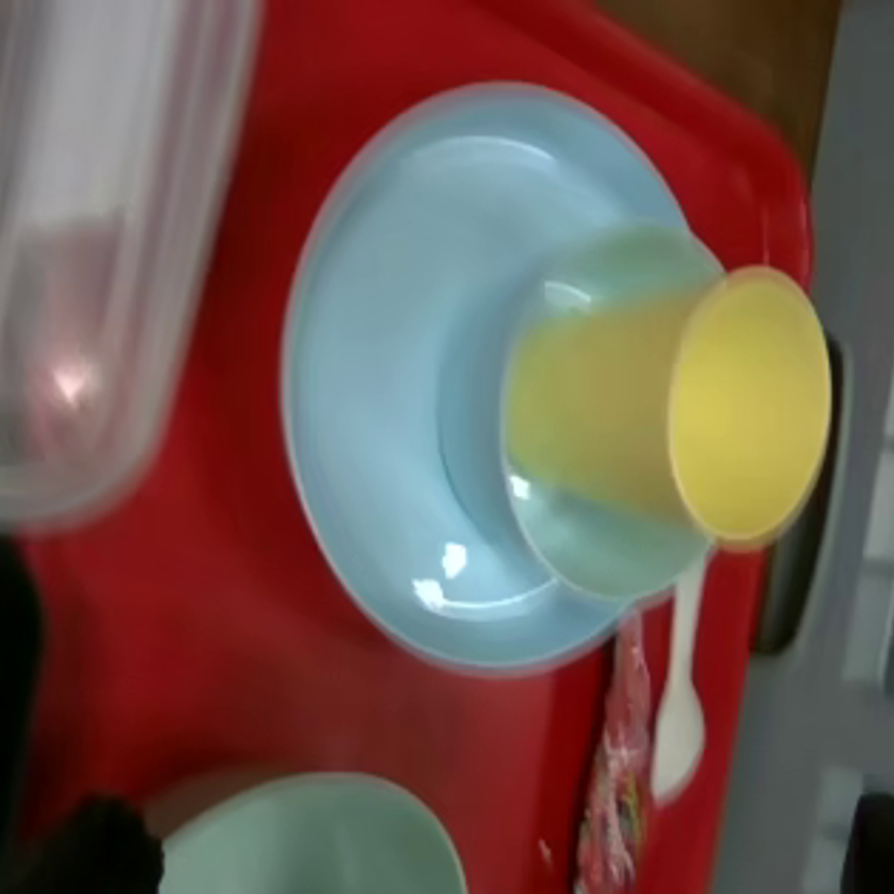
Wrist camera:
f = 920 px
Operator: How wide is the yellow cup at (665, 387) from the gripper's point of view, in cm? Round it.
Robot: Close to 6 cm.
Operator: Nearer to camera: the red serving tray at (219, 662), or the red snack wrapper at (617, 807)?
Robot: It looks like the red serving tray is nearer.
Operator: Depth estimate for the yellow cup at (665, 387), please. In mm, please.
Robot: I'd estimate 232 mm.
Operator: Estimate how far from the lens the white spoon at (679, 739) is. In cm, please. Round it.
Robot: Approximately 39 cm.
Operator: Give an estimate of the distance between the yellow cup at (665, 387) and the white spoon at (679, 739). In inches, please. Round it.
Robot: That's roughly 8 in.
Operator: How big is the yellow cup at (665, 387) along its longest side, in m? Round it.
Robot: I'd put the yellow cup at (665, 387) at 0.09 m.
